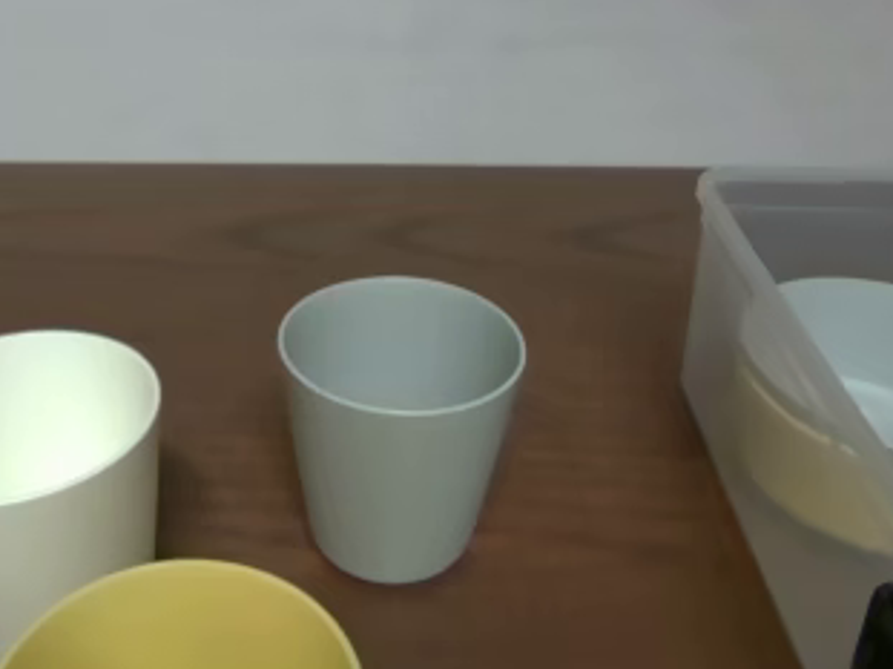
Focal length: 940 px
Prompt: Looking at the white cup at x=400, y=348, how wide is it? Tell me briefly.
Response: Close to 0.065 meters.

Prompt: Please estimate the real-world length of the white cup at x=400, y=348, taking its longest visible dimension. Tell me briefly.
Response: It's about 0.100 meters long.

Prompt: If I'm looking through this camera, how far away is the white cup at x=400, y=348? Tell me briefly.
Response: Close to 0.328 meters.

